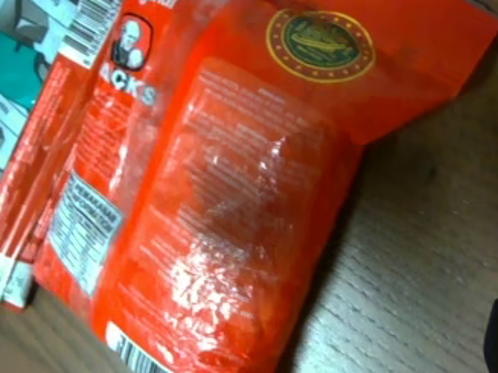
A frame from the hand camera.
Say whether the packet at pixel <270, 73> is left of the gripper.
No
How much reach is still needed along the approach axis to get level with the packet at pixel <270, 73>? Roughly is fine.
For the fingertips to be even with the packet at pixel <270, 73>, the arm must advance 52 mm.
